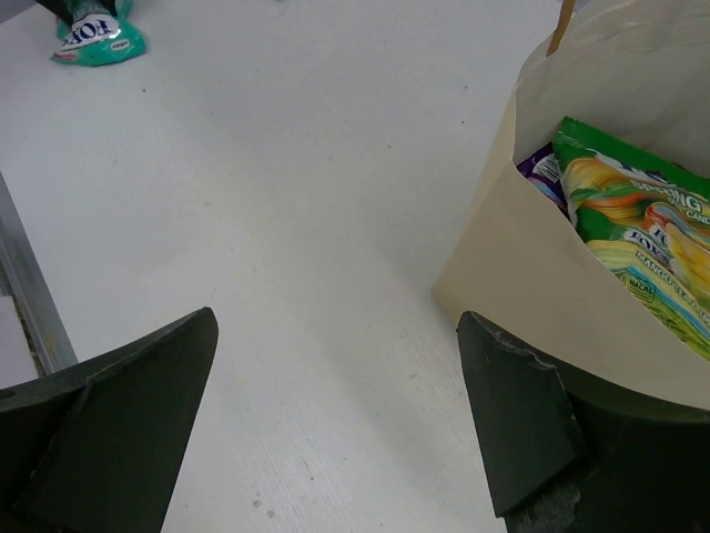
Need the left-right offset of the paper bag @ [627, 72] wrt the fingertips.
right 16.9 centimetres
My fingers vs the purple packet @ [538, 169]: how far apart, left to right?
right 13.4 centimetres
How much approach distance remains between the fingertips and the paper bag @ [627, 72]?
17.6 centimetres
